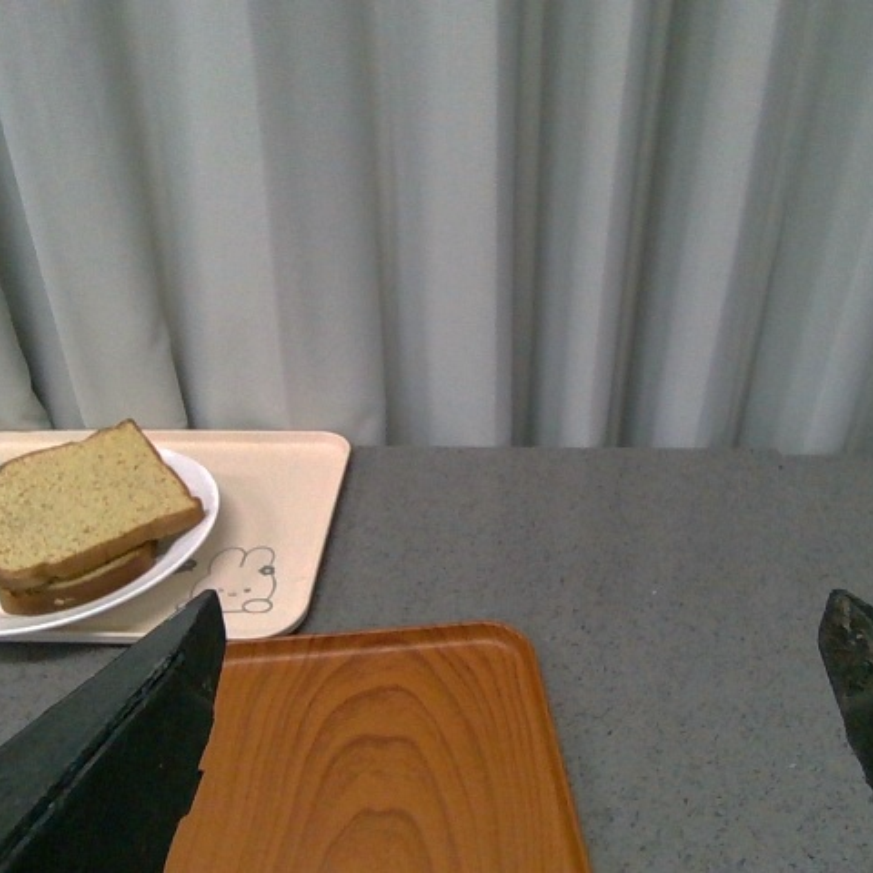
**Question:** How far does the hand have to reach forward to get level with the orange tray at pixel <366, 746>?
**Answer:** roughly 7.5 inches

**Question:** which direction should the robot hand go, and how much, to face the orange tray at pixel <366, 746> straight on
**Answer:** 2.2 inches to the left and 11.1 inches down

